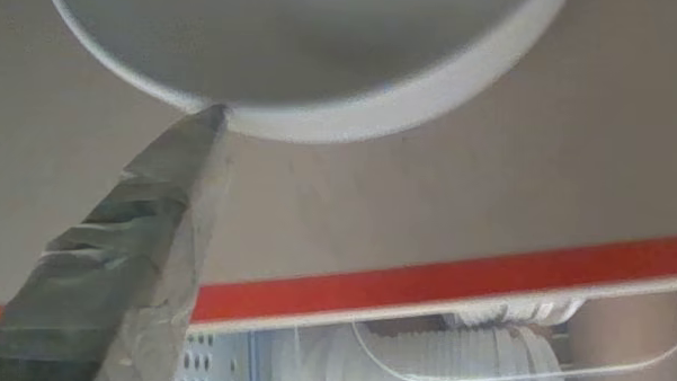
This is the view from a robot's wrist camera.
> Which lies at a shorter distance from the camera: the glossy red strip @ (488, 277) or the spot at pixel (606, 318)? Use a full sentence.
Of the glossy red strip @ (488, 277) and the spot at pixel (606, 318), the camera is closer to the glossy red strip @ (488, 277).
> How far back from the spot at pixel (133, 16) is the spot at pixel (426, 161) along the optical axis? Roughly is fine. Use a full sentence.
The spot at pixel (426, 161) is farther from the camera than the spot at pixel (133, 16) by 3 centimetres.
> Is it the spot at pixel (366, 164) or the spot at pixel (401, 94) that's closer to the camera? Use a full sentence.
In this photo, of the spot at pixel (366, 164) and the spot at pixel (401, 94), the one closer to the camera is the spot at pixel (401, 94).
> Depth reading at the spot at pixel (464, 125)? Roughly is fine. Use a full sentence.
The depth of the spot at pixel (464, 125) is 18 centimetres.
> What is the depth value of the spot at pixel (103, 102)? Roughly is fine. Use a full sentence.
In this image, the depth of the spot at pixel (103, 102) is roughly 22 centimetres.
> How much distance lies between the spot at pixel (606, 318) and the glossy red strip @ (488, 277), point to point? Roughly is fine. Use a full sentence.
The distance separating the spot at pixel (606, 318) and the glossy red strip @ (488, 277) is roughly 24 centimetres.
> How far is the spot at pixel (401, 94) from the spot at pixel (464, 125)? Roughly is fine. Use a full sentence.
The distance separating the spot at pixel (401, 94) and the spot at pixel (464, 125) is roughly 6 centimetres.
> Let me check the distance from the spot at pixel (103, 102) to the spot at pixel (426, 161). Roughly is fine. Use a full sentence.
Measured point to point, the spot at pixel (103, 102) and the spot at pixel (426, 161) are 10 centimetres apart.
